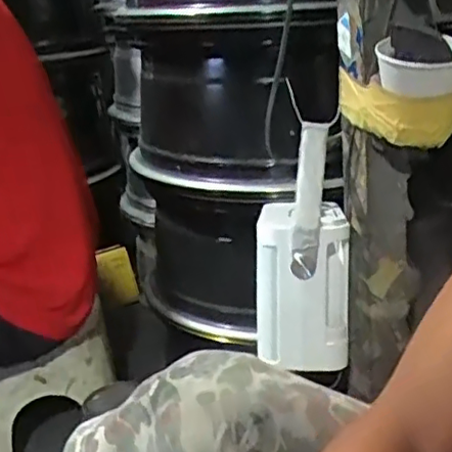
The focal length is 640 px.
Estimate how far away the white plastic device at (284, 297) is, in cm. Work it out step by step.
Edge pixels: (303, 123), (301, 372)
Real size ≈ 26.8 cm
Size in pixels = √((303 − 301)² + (372 − 123)²) = 249 px
Depth = focal length × real size ÷ size in pixels = 640 × 26.8 ÷ 249 = 68.9 cm
